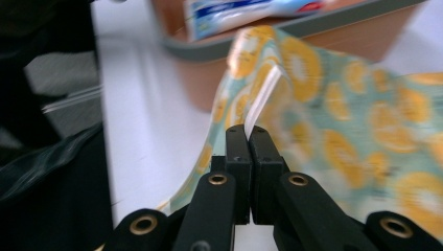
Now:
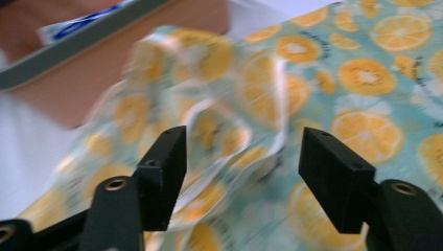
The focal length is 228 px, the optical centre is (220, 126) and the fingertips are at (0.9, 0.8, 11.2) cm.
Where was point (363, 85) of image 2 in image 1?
out of view
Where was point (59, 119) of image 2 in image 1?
[196, 102]
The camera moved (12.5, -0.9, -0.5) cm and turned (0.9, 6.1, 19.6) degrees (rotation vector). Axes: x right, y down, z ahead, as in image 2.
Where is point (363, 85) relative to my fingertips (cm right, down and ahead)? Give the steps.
In image 1: out of view, so can't triangulate
Estimated depth ≈ 18.6 cm
Right of the camera = (x − centre x) × depth ÷ focal length = (363 − 220) × 18.6 ÷ 228 = 11.7 cm
Down from the camera = (y − centre y) × depth ÷ focal length = (85 − 126) × 18.6 ÷ 228 = -3.3 cm
Offset = (right, down, depth) − fingertips = (11.7, -3.3, 18.6) − (0.9, 0.8, 11.2) = (10.8, -4.1, 7.4) cm
Between the fingers? no
